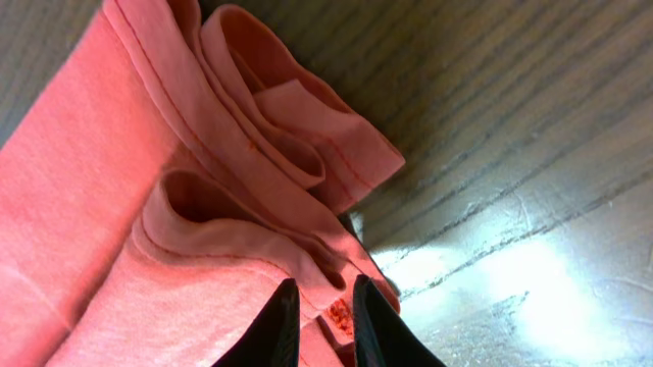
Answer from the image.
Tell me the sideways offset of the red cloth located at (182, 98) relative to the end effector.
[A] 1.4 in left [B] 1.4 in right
[A]
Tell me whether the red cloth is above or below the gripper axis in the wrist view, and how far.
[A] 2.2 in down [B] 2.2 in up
[B]
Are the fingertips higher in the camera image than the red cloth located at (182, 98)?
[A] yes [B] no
[B]
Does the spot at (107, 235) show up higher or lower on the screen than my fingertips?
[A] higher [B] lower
[A]
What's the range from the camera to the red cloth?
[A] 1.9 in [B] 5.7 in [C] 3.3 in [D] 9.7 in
[C]
